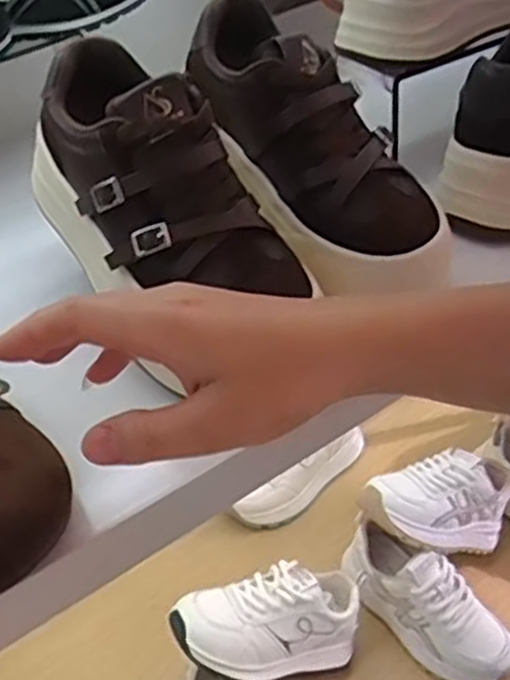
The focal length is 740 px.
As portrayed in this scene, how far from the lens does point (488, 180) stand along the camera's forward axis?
50.4 centimetres

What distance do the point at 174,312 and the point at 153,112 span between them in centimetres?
16.0

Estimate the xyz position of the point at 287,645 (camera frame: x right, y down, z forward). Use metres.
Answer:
(0.035, 0.326, 0.794)

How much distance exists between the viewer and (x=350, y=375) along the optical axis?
0.980ft

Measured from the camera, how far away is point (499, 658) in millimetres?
816

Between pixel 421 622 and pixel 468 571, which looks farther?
pixel 468 571

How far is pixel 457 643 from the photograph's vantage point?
2.695ft

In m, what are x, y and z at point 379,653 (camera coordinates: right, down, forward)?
(0.147, 0.371, 0.881)

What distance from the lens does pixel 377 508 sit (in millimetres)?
851

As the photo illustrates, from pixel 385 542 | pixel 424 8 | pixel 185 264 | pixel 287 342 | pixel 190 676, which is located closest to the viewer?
pixel 287 342

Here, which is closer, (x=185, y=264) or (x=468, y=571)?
(x=185, y=264)

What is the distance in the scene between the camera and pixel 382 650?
88.5 centimetres

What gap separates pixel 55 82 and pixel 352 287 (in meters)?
0.212

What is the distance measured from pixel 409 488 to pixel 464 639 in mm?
172

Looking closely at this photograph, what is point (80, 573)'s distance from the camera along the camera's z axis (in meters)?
0.423

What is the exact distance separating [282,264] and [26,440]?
166mm

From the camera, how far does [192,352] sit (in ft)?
0.939

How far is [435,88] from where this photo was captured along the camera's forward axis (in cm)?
71.1

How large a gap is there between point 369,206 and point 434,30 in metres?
0.157

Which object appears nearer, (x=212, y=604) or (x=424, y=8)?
(x=424, y=8)

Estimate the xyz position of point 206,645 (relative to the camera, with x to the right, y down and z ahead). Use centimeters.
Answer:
(-4.9, 31.1, 75.6)

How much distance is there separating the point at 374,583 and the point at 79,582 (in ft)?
1.759

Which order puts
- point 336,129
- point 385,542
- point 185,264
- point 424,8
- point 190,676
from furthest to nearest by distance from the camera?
point 385,542
point 190,676
point 424,8
point 336,129
point 185,264
